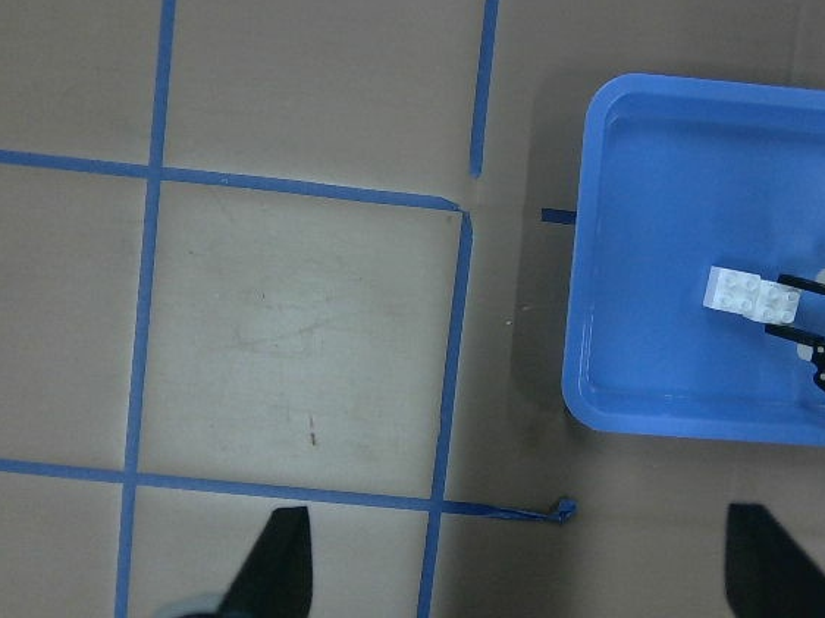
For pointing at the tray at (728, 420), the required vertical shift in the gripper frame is down.
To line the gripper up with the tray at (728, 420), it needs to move 18.3 centimeters right.
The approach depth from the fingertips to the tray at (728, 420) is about 35.3 centimeters.
